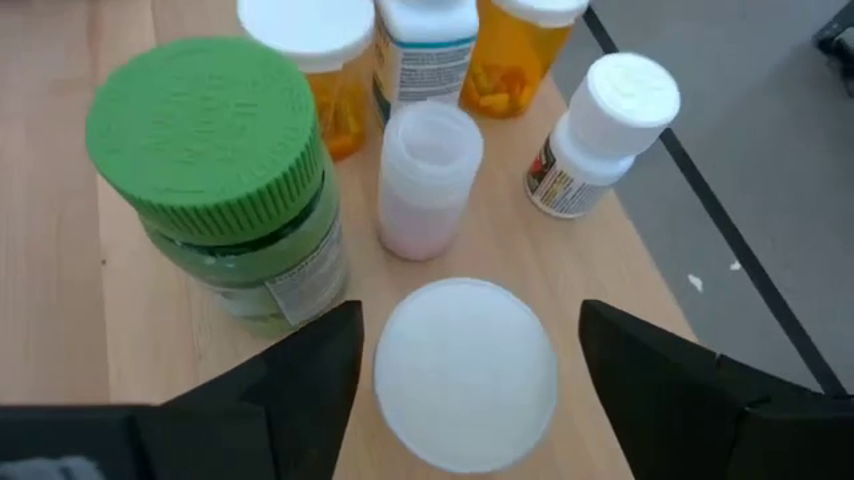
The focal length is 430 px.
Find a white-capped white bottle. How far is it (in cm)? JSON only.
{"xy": [623, 104], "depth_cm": 15.7}
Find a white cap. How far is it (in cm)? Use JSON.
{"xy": [318, 31], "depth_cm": 14.5}
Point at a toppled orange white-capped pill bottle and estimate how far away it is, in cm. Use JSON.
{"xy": [526, 26], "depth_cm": 17.6}
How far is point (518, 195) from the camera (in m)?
0.208
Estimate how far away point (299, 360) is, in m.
0.071
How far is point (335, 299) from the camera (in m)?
0.160
